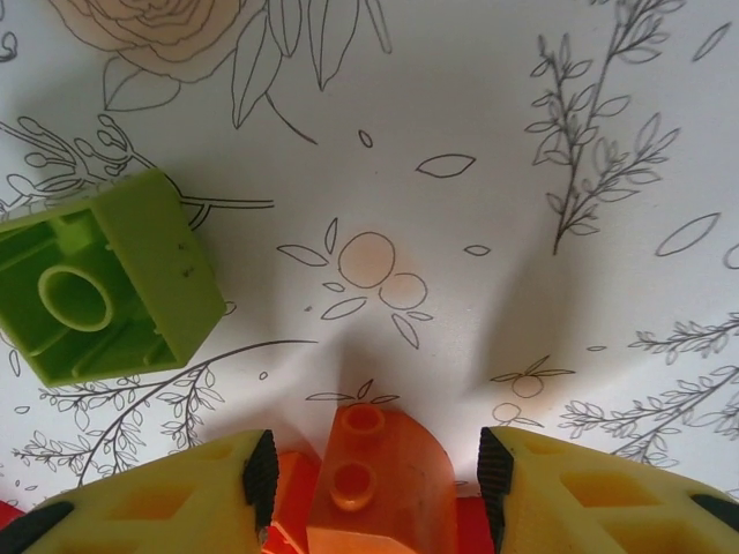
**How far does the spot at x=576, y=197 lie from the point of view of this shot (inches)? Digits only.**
3.1

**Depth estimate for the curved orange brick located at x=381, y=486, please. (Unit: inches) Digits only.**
3.6

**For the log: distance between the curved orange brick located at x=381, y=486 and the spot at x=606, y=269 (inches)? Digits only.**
2.4

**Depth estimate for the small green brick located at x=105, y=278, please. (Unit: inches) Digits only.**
2.9

